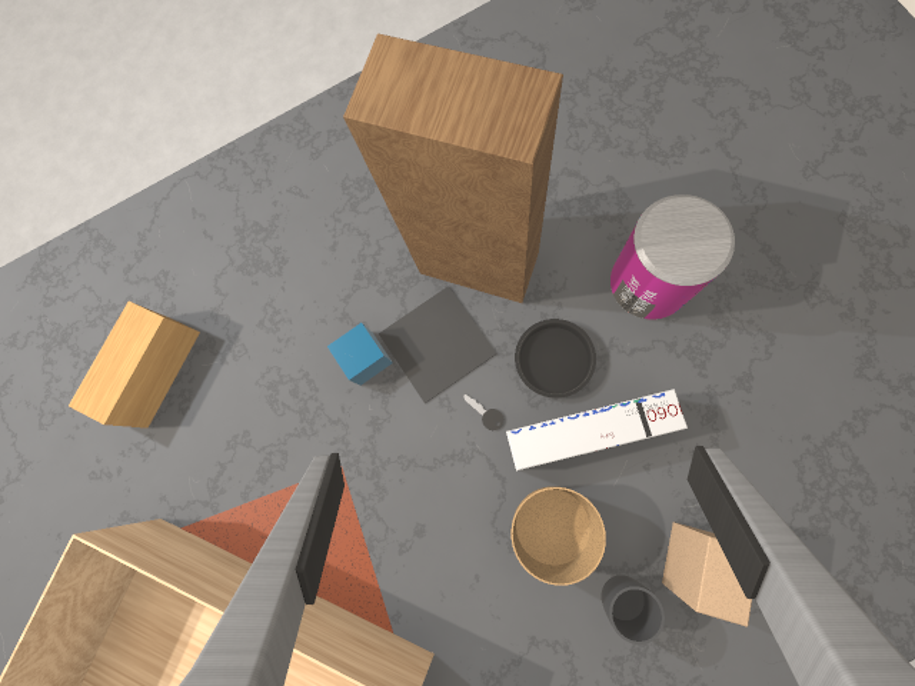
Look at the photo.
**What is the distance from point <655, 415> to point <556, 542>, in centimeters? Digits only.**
14.0

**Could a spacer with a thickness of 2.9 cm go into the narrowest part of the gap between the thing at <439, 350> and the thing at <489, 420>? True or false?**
False.

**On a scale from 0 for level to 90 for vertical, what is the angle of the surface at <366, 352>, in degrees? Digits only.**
0

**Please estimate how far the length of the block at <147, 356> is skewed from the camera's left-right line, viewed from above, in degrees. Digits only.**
65

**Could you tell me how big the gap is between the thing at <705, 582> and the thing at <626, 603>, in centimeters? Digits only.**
1.5

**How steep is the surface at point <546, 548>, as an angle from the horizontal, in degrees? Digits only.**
0

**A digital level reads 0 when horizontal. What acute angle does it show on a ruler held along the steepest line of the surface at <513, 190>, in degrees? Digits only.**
90

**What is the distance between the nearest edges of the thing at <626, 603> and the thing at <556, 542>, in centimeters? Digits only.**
2.5

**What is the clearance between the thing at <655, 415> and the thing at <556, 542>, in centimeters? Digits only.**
1.8

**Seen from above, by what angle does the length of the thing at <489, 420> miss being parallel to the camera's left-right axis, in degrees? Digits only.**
33

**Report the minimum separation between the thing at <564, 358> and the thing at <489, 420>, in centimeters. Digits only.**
3.5

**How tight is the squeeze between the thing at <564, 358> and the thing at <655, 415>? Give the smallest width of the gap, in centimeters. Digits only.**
1.8

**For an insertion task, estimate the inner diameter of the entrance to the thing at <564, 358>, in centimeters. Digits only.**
6.8

